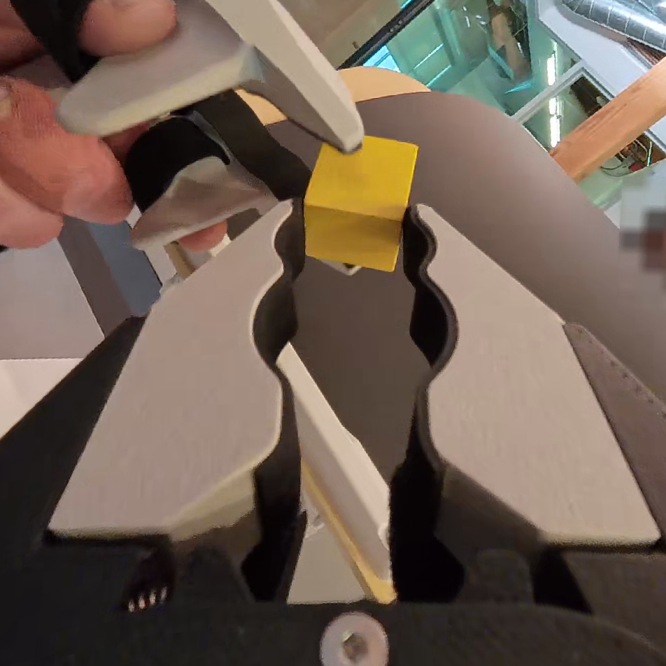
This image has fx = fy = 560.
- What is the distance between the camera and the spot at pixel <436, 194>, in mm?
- Somewhere near 349 mm.
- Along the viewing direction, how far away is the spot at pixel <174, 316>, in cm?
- The camera is 10 cm from the spot at pixel <174, 316>.
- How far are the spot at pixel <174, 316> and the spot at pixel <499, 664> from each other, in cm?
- Roughly 7 cm.
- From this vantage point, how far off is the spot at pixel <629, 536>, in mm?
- It's about 65 mm away.
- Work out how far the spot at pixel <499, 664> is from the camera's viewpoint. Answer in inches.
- Its depth is about 2 in.
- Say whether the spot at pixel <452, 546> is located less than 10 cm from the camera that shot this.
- yes
